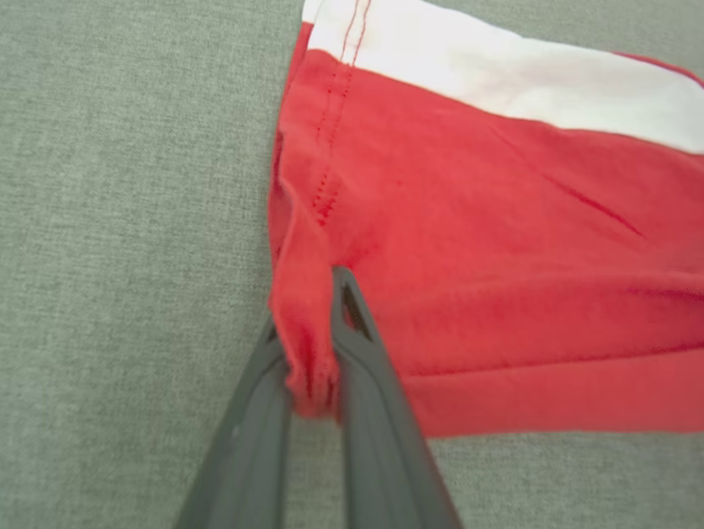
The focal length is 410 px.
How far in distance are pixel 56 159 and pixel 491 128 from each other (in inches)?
5.49

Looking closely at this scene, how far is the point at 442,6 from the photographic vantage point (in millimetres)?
175

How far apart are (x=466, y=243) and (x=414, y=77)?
0.062m

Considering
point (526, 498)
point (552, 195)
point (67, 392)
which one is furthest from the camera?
point (552, 195)

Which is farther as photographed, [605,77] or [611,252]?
[605,77]

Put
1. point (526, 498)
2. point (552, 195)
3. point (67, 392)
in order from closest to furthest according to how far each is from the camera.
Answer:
point (67, 392) → point (526, 498) → point (552, 195)

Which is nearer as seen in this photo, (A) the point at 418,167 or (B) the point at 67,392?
(B) the point at 67,392

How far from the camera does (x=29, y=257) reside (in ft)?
0.326

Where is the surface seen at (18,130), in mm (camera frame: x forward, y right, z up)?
(109, -100, 40)

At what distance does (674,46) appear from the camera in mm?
211

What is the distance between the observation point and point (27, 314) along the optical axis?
0.314 feet

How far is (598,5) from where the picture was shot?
8.31 inches

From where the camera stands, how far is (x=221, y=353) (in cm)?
10.5

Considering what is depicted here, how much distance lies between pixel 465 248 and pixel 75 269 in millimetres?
108

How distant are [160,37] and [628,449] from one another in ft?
0.653

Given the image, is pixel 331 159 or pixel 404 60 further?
pixel 404 60

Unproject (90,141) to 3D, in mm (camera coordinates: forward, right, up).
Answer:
(113, -79, 37)

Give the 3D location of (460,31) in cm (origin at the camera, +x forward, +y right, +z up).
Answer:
(14.5, 3.9, 8.4)

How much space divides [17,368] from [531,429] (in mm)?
134

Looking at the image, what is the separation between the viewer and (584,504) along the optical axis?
12.0cm

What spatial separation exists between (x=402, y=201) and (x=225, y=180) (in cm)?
5.3

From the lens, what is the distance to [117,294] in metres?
0.102

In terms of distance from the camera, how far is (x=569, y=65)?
154mm
